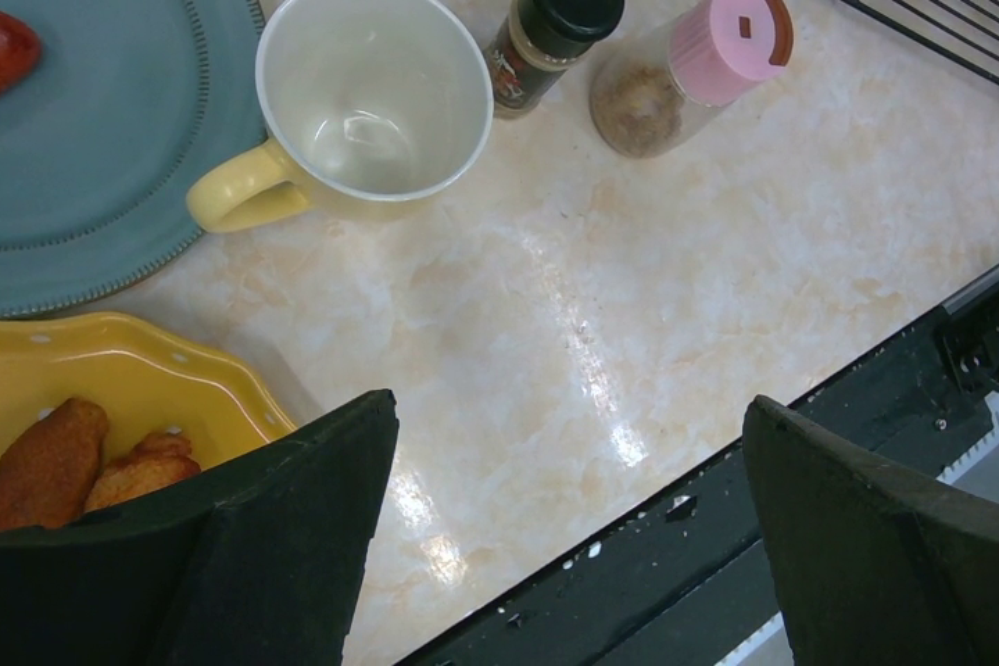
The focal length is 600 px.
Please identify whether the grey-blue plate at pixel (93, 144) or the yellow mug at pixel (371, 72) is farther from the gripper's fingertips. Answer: the grey-blue plate
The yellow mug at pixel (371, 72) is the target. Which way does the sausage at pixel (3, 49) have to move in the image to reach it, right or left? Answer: right
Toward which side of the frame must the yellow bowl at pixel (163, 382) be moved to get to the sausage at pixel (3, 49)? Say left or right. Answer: left
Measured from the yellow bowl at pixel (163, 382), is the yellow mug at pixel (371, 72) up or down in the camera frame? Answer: up
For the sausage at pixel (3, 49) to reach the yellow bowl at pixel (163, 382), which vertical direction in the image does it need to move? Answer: down
